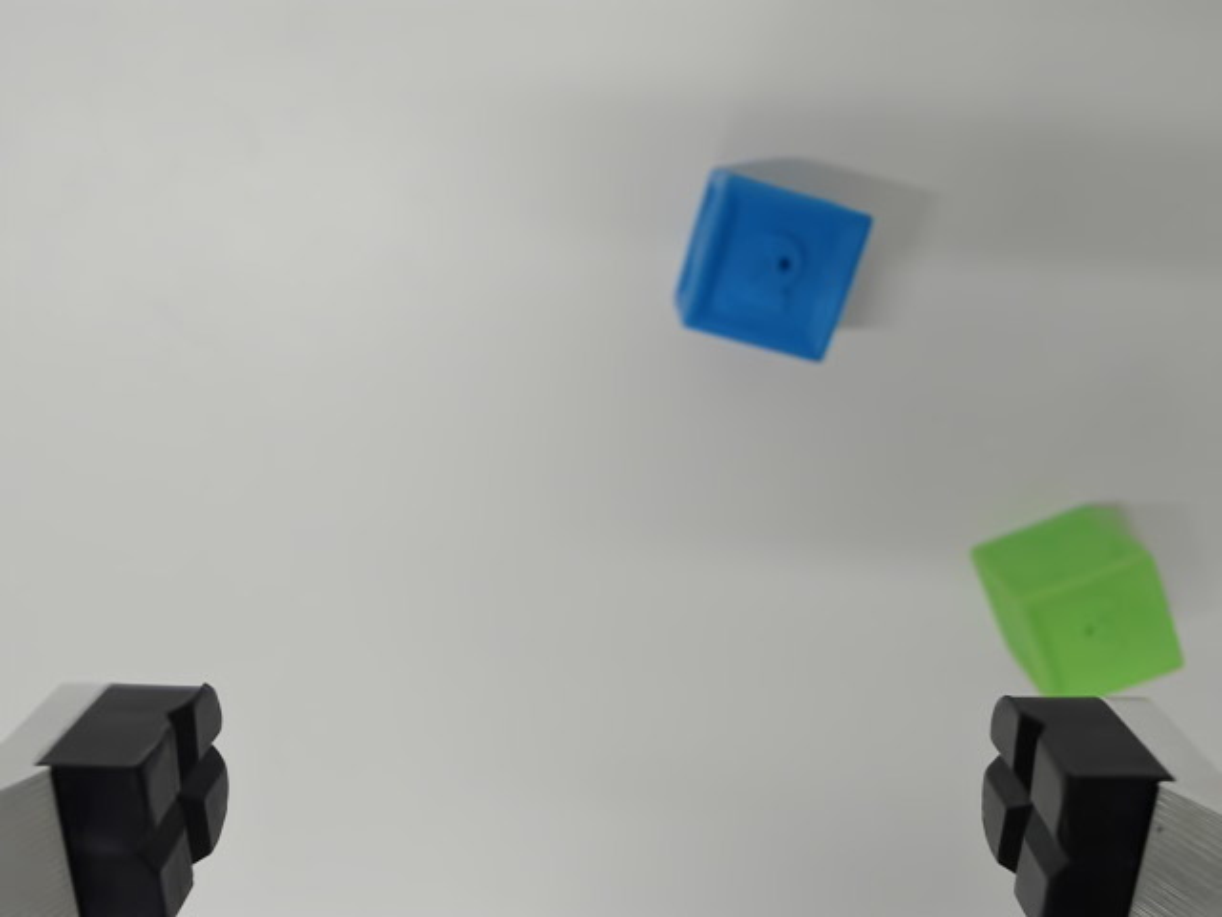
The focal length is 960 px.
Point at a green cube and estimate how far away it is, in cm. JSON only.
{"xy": [1079, 600], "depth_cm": 37.5}
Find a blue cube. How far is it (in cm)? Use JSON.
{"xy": [772, 260], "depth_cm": 34.3}
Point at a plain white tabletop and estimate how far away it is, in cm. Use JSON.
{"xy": [382, 383], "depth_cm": 40.8}
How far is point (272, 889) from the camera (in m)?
0.487
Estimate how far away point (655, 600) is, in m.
0.437
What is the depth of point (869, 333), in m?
0.399
